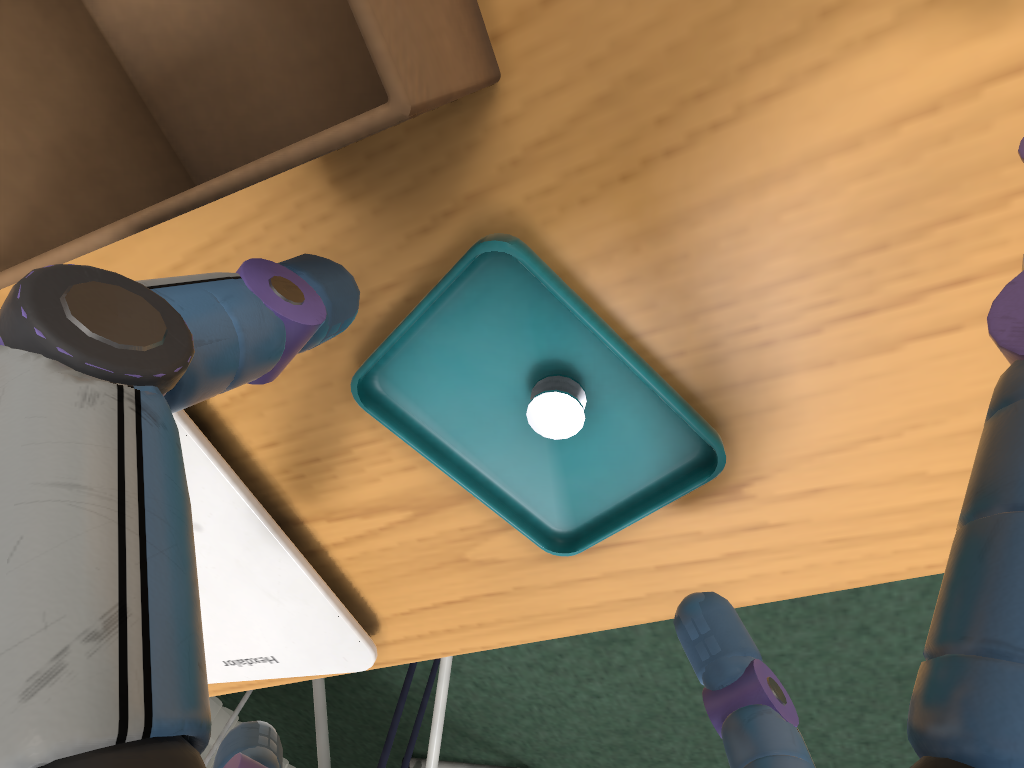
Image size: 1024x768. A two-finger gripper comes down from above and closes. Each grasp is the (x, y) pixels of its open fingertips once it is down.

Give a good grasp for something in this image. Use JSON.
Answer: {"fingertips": [[501, 391], [614, 410]]}

